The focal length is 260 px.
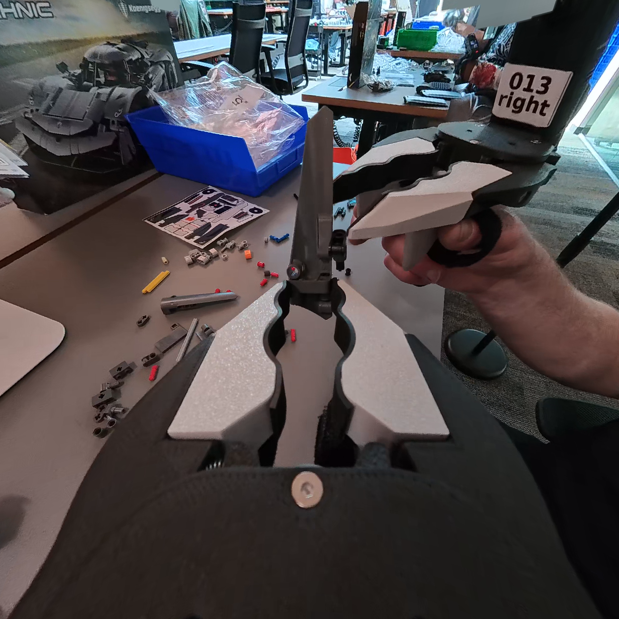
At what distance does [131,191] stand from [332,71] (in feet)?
20.40

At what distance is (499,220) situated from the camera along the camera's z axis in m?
0.16

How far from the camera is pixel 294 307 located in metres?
0.32

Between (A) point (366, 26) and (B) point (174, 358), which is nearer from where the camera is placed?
(B) point (174, 358)

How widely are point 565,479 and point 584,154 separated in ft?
12.54

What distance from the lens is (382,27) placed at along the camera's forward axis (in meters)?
3.97

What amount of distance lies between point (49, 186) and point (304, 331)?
0.51 metres

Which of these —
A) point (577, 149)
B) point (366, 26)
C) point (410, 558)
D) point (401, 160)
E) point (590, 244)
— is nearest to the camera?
point (410, 558)

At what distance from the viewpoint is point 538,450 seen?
0.33 m

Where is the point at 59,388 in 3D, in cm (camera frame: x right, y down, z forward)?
(-24.0, 7.6, 25.0)

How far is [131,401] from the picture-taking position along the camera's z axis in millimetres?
242

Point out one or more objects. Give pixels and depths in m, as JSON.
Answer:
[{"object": "sticker sheet", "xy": [206, 216], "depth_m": 0.444}, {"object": "dark grey Lego panel", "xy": [313, 201], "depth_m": 0.131}, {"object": "yellow axle", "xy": [155, 282], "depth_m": 0.338}, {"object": "grey table", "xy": [83, 261], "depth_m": 0.372}, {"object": "blue bin", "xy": [207, 157], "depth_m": 0.469}, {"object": "small black connector", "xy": [337, 246], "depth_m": 0.134}]

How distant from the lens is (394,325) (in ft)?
0.32

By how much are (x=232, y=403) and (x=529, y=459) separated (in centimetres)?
41.6

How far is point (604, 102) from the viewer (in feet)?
8.93

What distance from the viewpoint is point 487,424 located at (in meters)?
0.06

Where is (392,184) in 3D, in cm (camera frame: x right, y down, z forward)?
(5.4, -8.1, 17.0)

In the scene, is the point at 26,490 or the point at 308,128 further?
the point at 26,490
